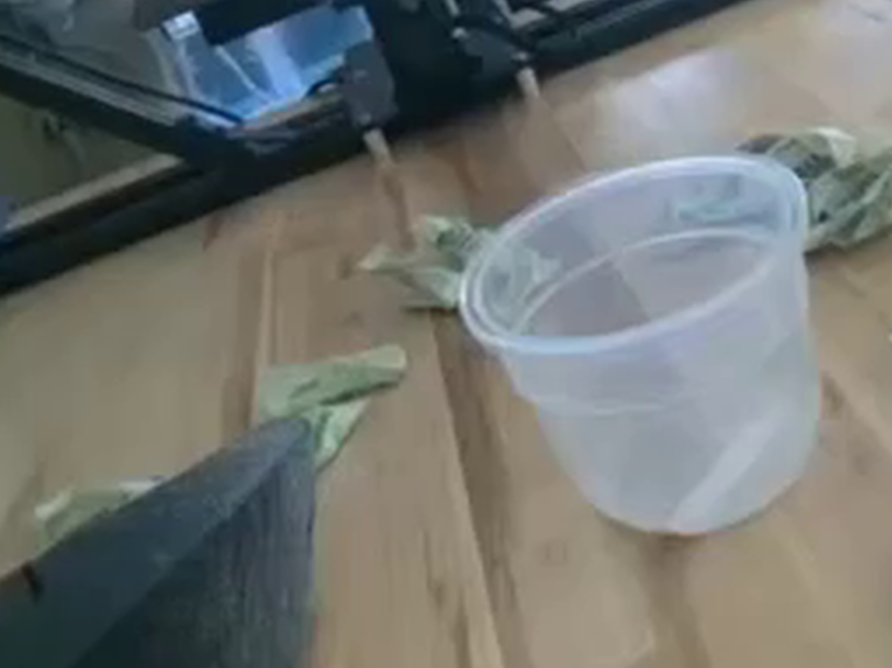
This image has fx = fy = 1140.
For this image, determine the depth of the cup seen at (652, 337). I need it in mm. 293 millimeters.
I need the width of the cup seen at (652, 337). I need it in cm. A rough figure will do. 9 centimeters.
